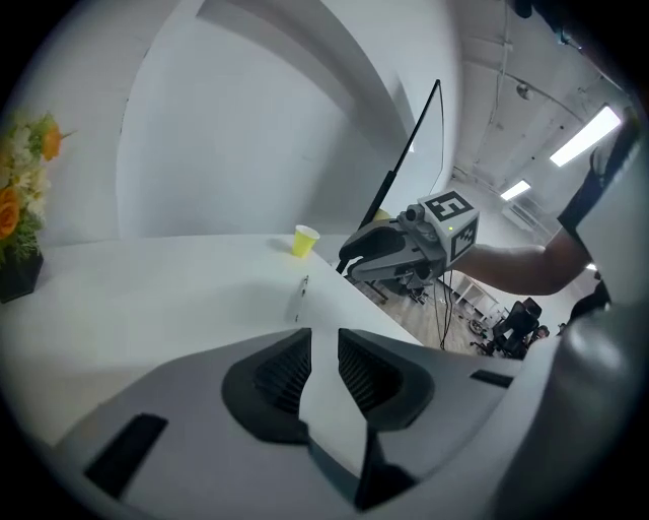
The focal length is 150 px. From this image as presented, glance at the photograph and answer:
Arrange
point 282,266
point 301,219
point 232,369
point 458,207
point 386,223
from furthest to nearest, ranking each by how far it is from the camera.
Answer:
1. point 301,219
2. point 282,266
3. point 386,223
4. point 458,207
5. point 232,369

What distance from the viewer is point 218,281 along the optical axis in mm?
241

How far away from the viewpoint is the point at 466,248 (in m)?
0.171

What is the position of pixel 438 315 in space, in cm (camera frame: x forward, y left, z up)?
(230.7, -207.5, -107.0)

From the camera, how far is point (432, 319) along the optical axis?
2.097 m

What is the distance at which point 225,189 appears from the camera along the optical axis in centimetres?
45.3

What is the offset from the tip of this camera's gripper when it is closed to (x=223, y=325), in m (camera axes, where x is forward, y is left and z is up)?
(0.075, 0.153, -0.045)

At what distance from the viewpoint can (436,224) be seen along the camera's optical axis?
0.548ft

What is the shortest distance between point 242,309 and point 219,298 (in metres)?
0.044

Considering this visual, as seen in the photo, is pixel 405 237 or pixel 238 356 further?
pixel 405 237

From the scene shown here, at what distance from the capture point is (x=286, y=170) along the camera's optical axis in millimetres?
573

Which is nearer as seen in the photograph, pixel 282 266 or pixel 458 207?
pixel 458 207

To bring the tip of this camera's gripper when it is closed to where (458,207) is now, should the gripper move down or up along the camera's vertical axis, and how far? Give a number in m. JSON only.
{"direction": "up", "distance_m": 0.117}

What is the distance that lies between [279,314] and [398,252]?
21.3 cm

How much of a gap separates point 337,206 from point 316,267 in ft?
2.106

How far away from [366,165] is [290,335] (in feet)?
3.539

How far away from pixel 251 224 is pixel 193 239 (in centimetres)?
34.2

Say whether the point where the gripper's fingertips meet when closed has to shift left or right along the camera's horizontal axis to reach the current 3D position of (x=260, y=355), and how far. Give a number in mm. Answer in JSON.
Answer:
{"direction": "left", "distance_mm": 39}

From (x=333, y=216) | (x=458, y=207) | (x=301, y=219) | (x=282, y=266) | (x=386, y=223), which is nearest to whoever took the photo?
(x=458, y=207)

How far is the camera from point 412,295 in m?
2.387

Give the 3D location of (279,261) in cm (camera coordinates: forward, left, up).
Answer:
(37.9, 11.5, -1.2)

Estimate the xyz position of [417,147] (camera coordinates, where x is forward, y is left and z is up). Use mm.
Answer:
(600, -464, 547)

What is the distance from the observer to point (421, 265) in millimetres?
195

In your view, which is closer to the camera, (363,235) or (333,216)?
(363,235)

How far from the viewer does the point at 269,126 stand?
0.413m

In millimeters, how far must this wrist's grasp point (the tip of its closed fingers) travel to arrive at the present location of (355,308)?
261

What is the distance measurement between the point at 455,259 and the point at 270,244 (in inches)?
16.87
